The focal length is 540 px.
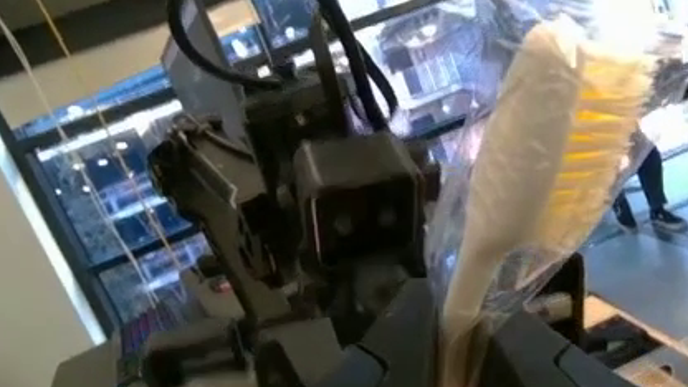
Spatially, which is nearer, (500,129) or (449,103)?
(500,129)

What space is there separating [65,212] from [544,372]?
3978 mm

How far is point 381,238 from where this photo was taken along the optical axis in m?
0.23

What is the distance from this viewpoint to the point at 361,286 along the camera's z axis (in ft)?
0.74

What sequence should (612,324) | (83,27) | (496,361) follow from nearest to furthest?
(496,361), (612,324), (83,27)

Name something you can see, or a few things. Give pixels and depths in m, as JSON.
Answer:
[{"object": "wrapped toothbrush", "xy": [548, 179], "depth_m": 0.071}]

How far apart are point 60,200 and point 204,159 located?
355.4 cm

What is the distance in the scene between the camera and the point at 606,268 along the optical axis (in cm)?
265.3

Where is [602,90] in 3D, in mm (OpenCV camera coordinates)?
(34, -13, 66)

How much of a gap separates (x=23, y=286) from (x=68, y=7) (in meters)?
1.68

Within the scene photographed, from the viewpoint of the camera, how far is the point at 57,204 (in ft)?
11.75

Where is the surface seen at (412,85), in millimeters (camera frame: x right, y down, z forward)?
(473, -732, 3604)

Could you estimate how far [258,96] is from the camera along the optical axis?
28.1 centimetres

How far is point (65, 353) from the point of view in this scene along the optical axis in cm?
346.5

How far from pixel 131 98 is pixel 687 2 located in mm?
3799

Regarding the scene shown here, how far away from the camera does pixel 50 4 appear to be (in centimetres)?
320.3

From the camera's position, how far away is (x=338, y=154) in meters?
0.23

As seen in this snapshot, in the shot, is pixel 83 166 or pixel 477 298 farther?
pixel 83 166
